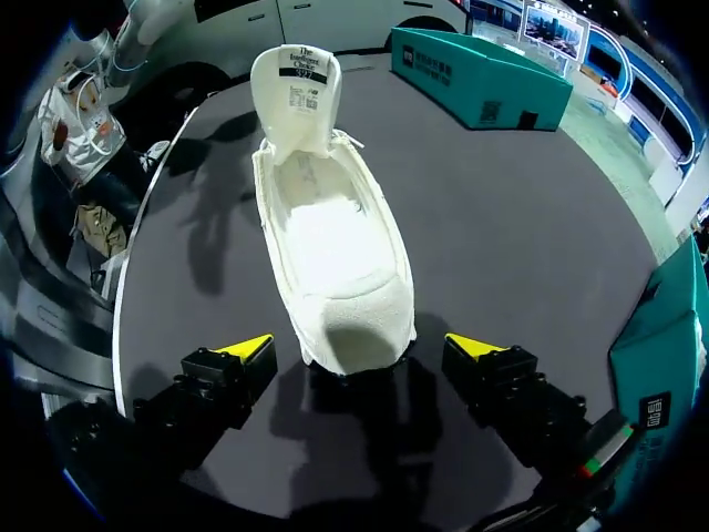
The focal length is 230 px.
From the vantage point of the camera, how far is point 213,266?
0.23 metres

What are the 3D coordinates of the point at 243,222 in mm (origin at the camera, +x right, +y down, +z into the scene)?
(-139, -39, 255)

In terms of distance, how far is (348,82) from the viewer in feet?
1.51

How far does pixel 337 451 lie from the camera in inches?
5.44

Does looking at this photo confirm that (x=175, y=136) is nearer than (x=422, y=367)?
No

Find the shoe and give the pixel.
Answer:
[332,256]

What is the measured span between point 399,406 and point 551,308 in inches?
7.05

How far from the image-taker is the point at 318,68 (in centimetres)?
11.5

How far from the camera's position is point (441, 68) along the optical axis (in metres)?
0.32

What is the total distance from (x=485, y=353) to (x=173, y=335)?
0.29 meters

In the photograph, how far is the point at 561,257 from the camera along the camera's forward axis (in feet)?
0.67

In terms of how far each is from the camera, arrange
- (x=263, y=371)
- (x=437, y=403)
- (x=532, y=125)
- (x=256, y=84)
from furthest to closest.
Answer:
(x=532, y=125) > (x=437, y=403) > (x=256, y=84) > (x=263, y=371)

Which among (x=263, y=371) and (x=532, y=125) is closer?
(x=263, y=371)

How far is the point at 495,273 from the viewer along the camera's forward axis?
203 mm

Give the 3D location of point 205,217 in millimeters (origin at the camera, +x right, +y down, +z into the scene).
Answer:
(-209, -51, 267)

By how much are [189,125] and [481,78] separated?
2.379ft

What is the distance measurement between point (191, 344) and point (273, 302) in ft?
0.35

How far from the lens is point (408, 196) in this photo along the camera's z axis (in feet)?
0.84
